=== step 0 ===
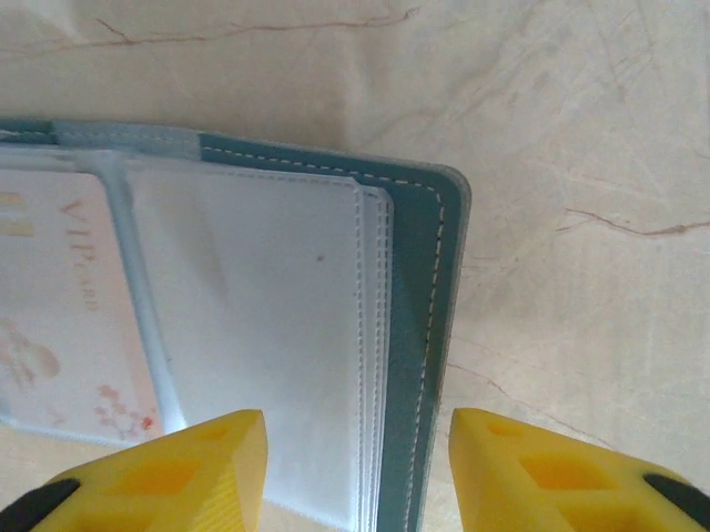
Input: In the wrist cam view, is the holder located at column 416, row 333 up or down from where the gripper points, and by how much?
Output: 0.009 m up
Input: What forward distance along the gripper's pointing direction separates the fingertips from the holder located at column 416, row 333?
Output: 0.024 m
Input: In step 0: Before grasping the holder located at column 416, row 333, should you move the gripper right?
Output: Yes
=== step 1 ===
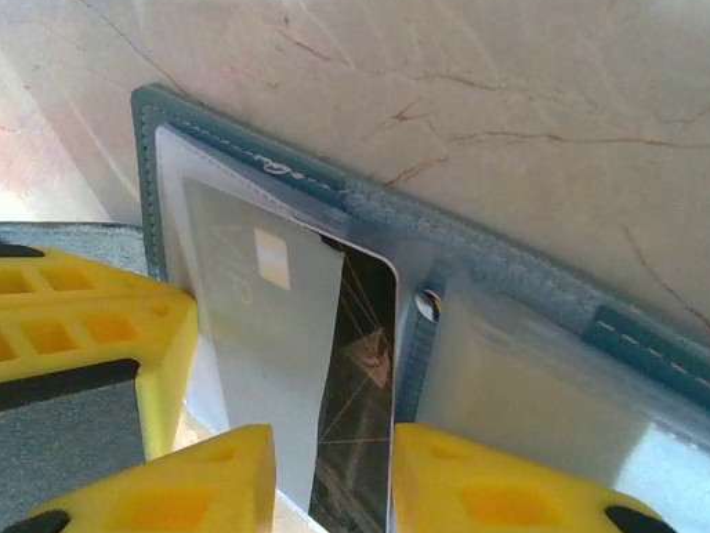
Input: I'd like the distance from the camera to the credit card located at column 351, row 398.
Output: 0.104 m
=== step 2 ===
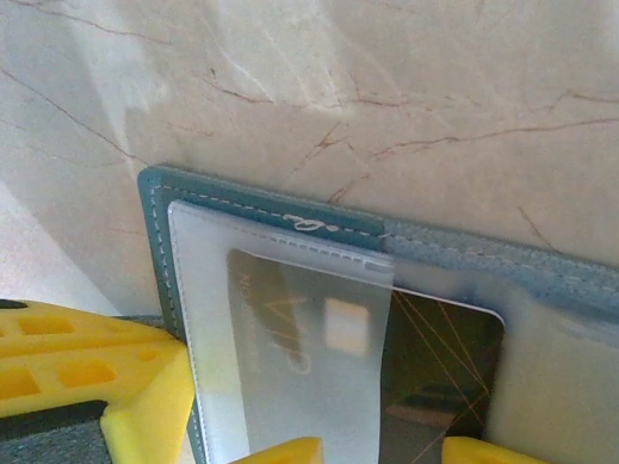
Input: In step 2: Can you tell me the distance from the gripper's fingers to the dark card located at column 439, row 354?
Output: 0.026 m
